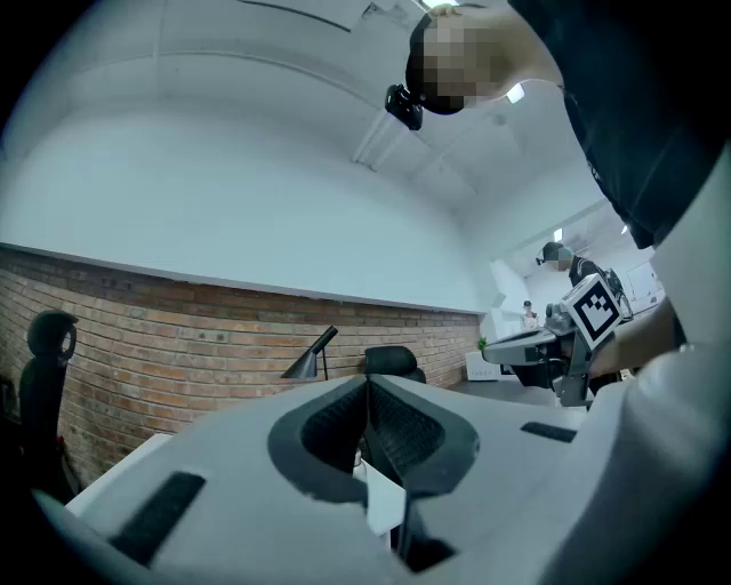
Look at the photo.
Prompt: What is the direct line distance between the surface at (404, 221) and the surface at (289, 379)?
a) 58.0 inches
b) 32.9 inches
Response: a)

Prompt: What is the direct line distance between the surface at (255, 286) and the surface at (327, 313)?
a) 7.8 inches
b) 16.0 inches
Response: b)

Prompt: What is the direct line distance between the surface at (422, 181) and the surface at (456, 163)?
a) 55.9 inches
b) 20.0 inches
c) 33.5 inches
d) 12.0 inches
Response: b)

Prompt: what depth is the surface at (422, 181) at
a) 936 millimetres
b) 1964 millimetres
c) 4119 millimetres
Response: b)

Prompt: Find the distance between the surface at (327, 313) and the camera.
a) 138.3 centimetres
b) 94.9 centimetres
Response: b)

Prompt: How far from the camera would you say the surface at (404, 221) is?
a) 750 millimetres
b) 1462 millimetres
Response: b)

